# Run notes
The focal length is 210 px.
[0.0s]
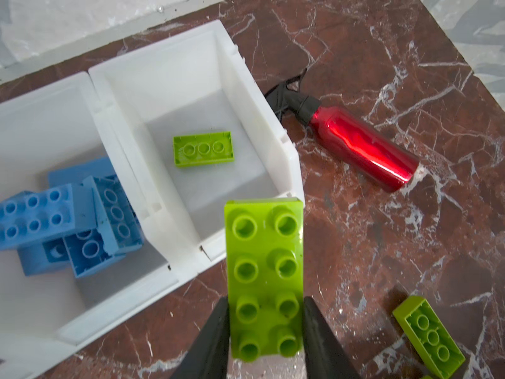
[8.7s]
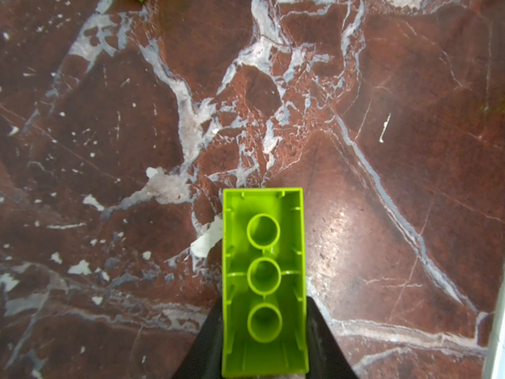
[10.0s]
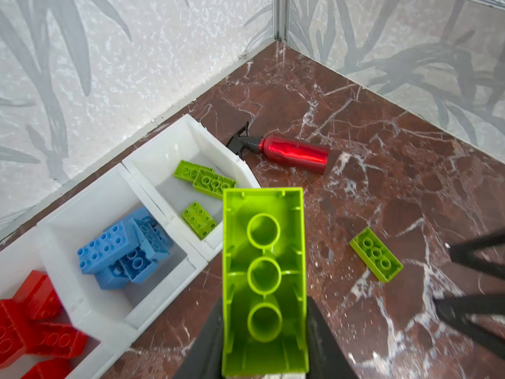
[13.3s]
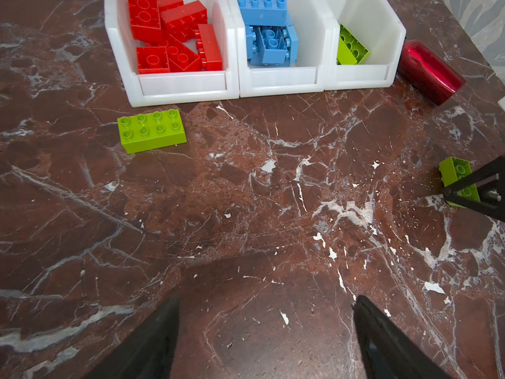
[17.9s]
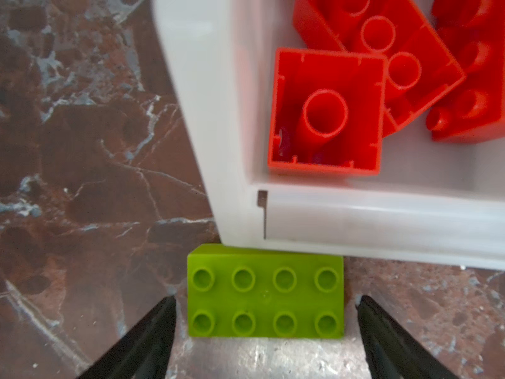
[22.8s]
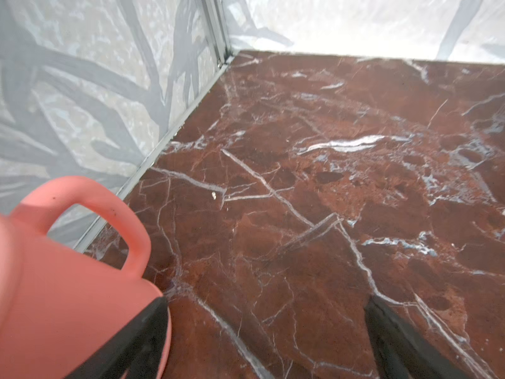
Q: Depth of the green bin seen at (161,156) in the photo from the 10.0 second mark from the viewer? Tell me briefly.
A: I'd estimate 35.6 cm.
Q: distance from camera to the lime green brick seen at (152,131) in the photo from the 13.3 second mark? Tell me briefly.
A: I'd estimate 23.9 cm.
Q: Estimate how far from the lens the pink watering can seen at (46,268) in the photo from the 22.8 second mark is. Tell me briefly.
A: 9.0 cm from the camera.
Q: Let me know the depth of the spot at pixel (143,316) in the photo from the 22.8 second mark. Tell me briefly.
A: Its depth is about 8.3 cm.
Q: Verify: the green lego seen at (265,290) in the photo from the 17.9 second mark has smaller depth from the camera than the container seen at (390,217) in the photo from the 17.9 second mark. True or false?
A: False.
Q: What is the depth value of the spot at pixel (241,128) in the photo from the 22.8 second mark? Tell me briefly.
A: I'd estimate 28.1 cm.
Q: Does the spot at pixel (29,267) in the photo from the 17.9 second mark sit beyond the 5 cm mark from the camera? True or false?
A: True.
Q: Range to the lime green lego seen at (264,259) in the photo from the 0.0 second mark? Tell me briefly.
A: Depth: 8.4 cm.
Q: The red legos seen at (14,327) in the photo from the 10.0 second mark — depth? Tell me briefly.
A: Estimated at 26.6 cm.
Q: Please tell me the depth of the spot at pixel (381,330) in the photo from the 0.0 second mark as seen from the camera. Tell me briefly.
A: Maybe 22.3 cm.
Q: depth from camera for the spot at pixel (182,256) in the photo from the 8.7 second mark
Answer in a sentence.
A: The spot at pixel (182,256) in the photo from the 8.7 second mark sits about 10.3 cm away.
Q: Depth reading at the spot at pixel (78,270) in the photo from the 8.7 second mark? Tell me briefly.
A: Around 10.2 cm.
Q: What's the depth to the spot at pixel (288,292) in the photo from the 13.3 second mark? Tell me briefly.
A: Close to 22.0 cm.
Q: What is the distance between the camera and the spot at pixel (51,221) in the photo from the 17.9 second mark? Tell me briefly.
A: It's roughly 11.6 cm from the lens.
